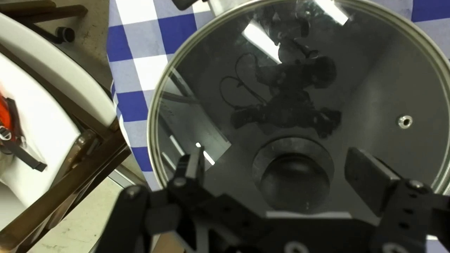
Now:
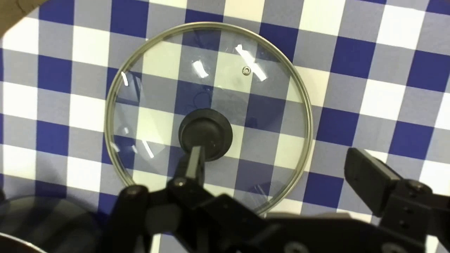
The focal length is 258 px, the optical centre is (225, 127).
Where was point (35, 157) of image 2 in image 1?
out of view
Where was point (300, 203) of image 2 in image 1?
out of view
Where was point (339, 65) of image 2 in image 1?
out of view
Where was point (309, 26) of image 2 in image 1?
out of view
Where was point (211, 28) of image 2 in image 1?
out of view
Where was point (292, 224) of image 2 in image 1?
on the gripper
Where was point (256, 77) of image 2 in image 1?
out of view
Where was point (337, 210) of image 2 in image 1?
out of view
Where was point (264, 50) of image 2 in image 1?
out of view
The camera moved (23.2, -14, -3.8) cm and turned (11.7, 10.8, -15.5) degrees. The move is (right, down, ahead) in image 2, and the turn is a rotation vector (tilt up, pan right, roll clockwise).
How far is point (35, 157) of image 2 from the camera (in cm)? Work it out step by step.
Same point in image 1: out of view, so can't triangulate
Estimated depth ≈ 33.6 cm
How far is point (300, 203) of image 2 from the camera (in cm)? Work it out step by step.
Same point in image 1: out of view, so can't triangulate
Estimated depth ≈ 31.9 cm
